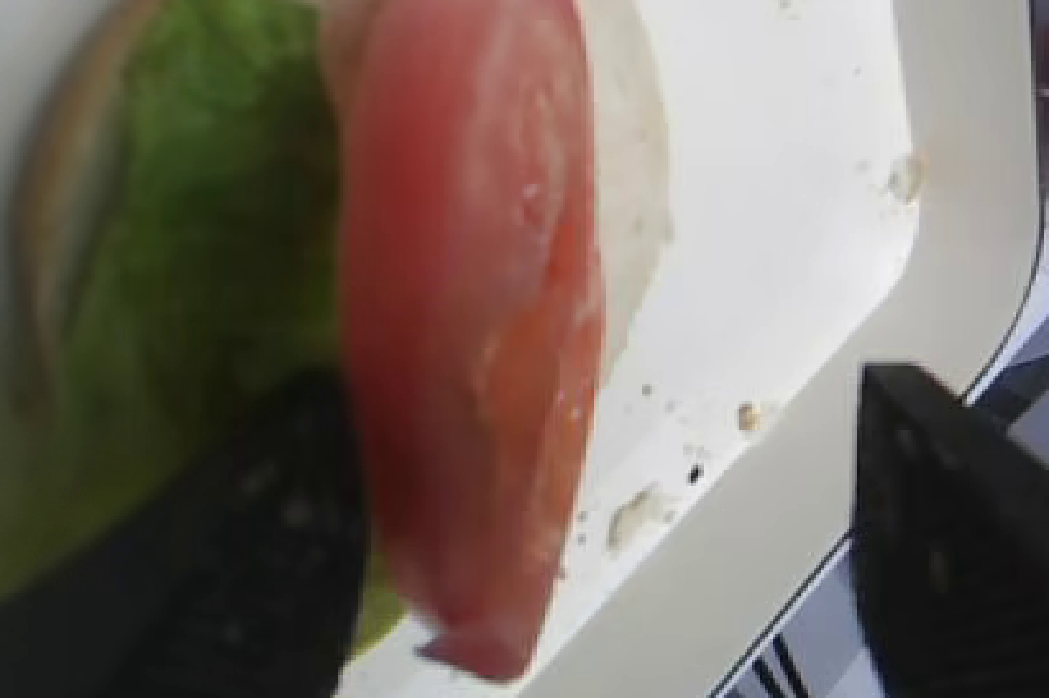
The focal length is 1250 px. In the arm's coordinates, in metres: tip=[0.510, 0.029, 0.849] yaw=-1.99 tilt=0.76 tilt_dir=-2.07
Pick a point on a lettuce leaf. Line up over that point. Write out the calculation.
Lettuce leaf: pixel (203, 226)
Where the gripper would land: (363, 293)
Gap right in the picture ≈ -0.018 m
Gap up in the picture ≈ 0.016 m
Picture right, in the arm's axes = (cos(yaw), sin(yaw)) = (cos(-1.99), sin(-1.99)) = (-0.407, -0.913)
Picture up, in the arm's axes = (-sin(yaw), cos(yaw)) = (0.913, -0.407)
Move = gap right × picture right + gap up × picture up = -0.018 × (-0.407, -0.913) + 0.016 × (0.913, -0.407) = (0.022, 0.010) m
Target = tip + move = (0.510, 0.029) + (0.022, 0.010) = (0.532, 0.039) m
Length of the move = √(0.022² + 0.010²) = 0.024 m
Lined up to begin with (within 0.02 m)? 0.024 ≥ 0.02, so no
